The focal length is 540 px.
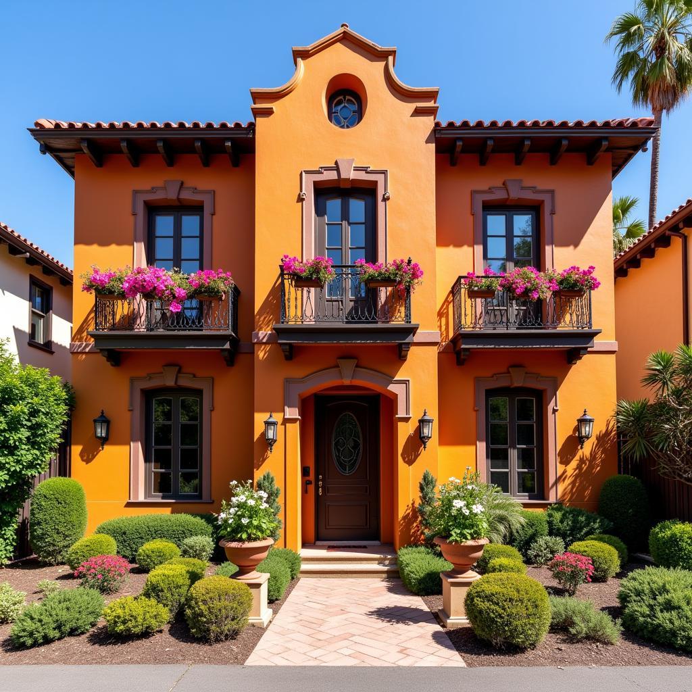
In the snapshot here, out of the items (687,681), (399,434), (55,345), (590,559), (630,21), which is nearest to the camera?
(687,681)

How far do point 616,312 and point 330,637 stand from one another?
35.2 feet

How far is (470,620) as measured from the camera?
19.3 feet

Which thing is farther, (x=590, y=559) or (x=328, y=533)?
(x=328, y=533)

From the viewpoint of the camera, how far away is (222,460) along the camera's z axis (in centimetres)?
1000

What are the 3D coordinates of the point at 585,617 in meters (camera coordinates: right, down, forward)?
(2.68, 3.04, 6.01)

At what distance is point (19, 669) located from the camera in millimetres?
5352

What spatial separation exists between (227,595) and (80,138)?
8.46m

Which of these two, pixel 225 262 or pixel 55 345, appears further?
pixel 55 345

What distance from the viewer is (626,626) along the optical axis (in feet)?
20.5

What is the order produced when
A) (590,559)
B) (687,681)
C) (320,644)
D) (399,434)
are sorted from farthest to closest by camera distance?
(399,434), (590,559), (320,644), (687,681)

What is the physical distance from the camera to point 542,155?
34.5 feet

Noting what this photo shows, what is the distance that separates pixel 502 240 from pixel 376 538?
629cm

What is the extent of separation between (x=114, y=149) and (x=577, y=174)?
29.5 feet

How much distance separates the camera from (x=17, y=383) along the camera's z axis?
886cm

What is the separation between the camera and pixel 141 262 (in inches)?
404

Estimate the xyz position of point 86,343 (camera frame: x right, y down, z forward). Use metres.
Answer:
(-4.90, -0.04, 10.16)

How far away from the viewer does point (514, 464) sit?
10.1 meters

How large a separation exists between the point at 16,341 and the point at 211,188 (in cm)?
532

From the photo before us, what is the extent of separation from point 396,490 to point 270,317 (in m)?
3.77

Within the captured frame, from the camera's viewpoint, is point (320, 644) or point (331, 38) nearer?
point (320, 644)

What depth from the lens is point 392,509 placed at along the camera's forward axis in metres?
10.0

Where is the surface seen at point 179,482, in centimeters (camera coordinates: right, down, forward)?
(-313, 257, 1008)
